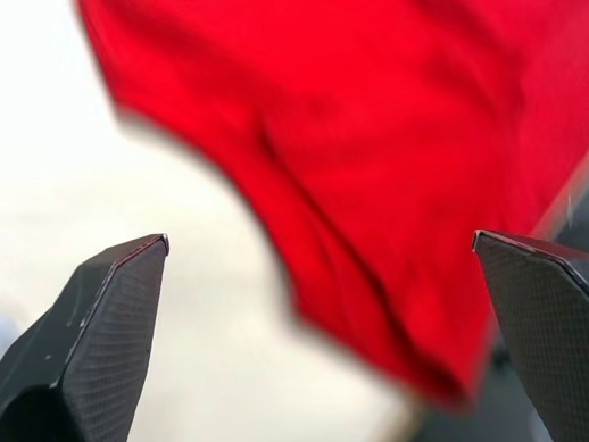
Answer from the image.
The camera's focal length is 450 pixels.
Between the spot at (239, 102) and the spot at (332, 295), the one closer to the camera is the spot at (332, 295).
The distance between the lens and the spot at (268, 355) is 17.2 centimetres.
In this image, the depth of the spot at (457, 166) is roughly 22.4 centimetres.
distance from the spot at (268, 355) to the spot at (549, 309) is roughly 11.5 centimetres
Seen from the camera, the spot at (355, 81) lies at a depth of 23.7 centimetres.
